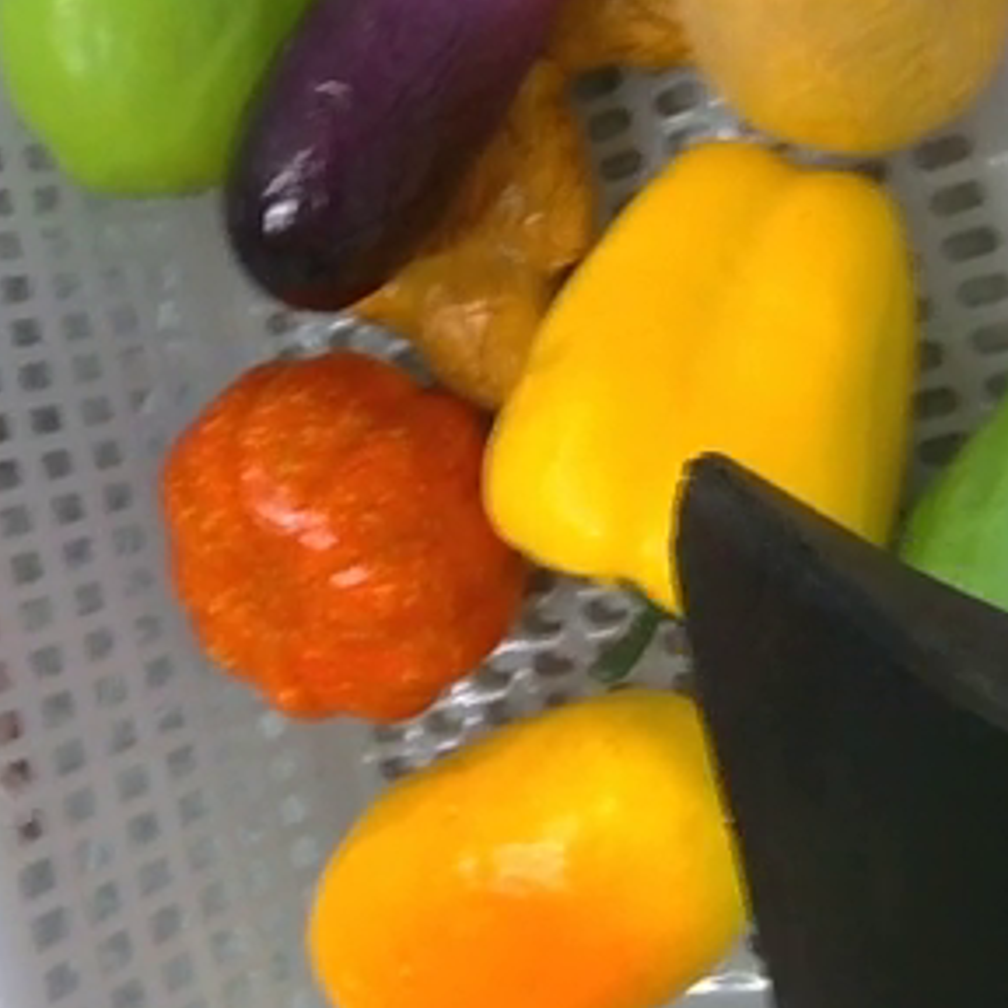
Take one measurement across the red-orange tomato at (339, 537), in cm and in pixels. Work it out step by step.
True size ~ 7.7 cm
Edge pixels: (290, 361), (391, 718)
Size in pixels = sqrt((391 - 290)**2 + (718 - 361)**2) = 371 px
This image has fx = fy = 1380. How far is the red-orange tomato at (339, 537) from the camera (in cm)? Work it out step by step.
Distance = focal length * true size / size in pixels = 1380 * 7.7 / 371 = 28.6 cm
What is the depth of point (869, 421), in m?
0.23
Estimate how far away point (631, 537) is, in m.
0.23
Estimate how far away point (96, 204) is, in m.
0.34
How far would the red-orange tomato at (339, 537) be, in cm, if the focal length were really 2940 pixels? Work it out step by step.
Distance = focal length * true size / size in pixels = 2940 * 7.7 / 371 = 61.0 cm
